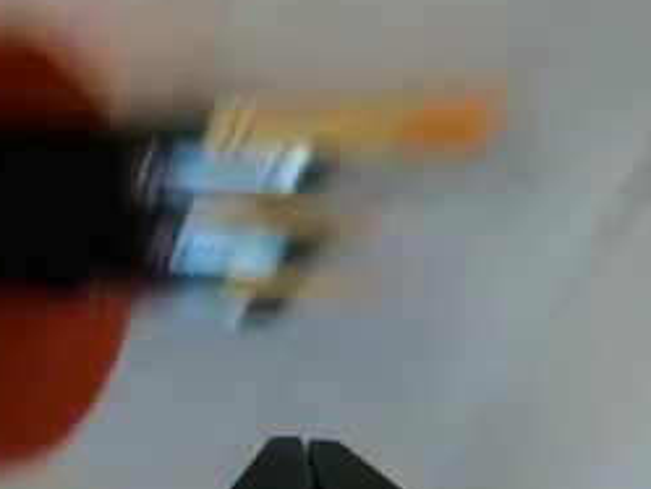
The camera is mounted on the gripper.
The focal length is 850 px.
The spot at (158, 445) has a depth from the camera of 0.230 metres.
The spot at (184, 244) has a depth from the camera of 0.194 metres.
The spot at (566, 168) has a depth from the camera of 0.185 metres.
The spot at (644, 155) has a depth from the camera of 0.182 metres.
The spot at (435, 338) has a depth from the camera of 0.204 metres.
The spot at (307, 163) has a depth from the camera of 0.186 metres.
